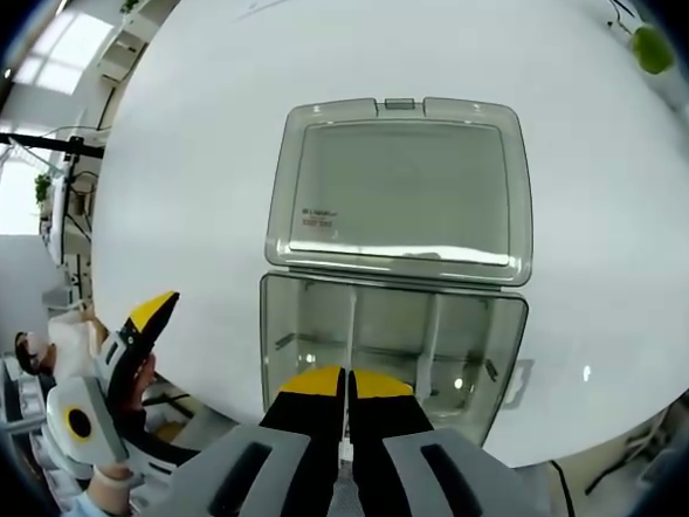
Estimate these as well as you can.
Give me the range from the camera to pixel (x=280, y=252). In millimetres, please. Use a full sentence.

The distance from the camera to pixel (x=280, y=252) is 158 millimetres.

Give me the range from the camera to the tray at (x=311, y=322). In millimetres, please. Use a full sentence.

The distance from the camera to the tray at (x=311, y=322) is 192 millimetres.

Give me the range from the camera to pixel (x=277, y=80). In millimetres, please. Use a full sentence.

The distance from the camera to pixel (x=277, y=80) is 199 millimetres.

Give me the range from the camera to pixel (x=374, y=386). In millimetres, please. Use a full sentence.

The distance from the camera to pixel (x=374, y=386) is 92 millimetres.

Give me the range from the camera to pixel (x=224, y=100). In millimetres, please. Use a full sentence.

The distance from the camera to pixel (x=224, y=100) is 221 millimetres.

Give me the range from the camera to pixel (x=381, y=215). In millimetres, please. Use a full sentence.

The distance from the camera to pixel (x=381, y=215) is 148 millimetres.

